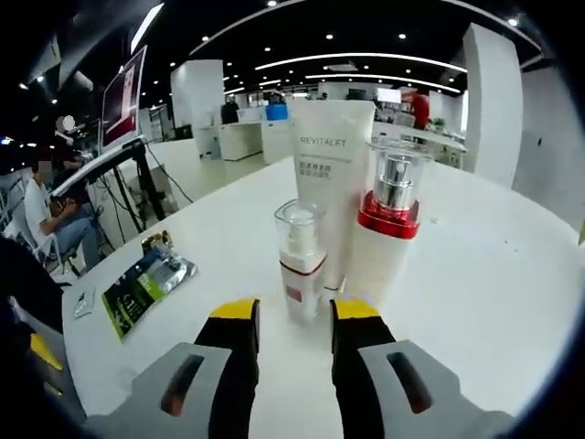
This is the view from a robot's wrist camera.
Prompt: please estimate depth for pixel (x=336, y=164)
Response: That's 11.3 centimeters.

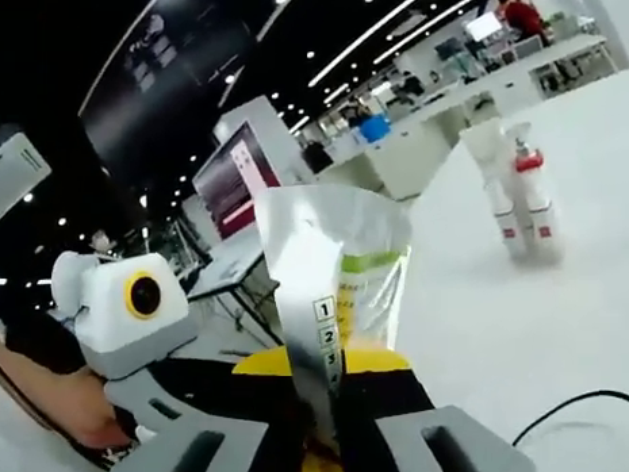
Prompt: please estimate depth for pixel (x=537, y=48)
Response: That's 201.3 centimeters.

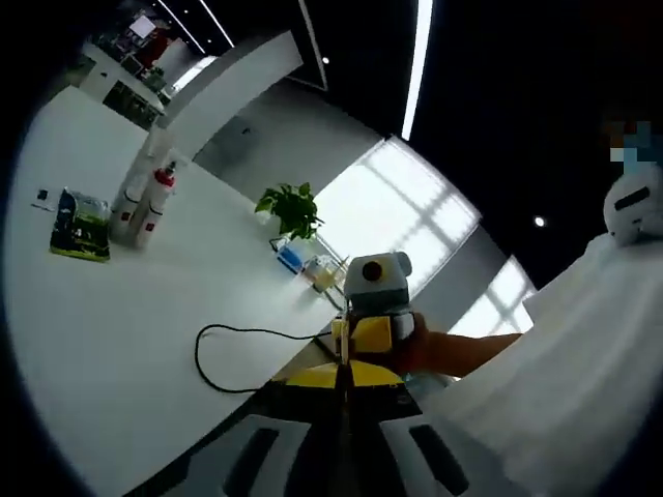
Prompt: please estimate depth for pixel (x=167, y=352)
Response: That's 19.2 centimeters.

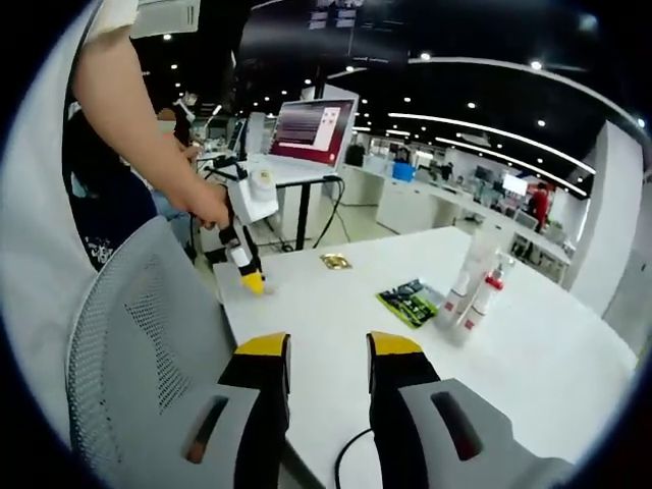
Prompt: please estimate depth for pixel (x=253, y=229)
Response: That's 223.5 centimeters.

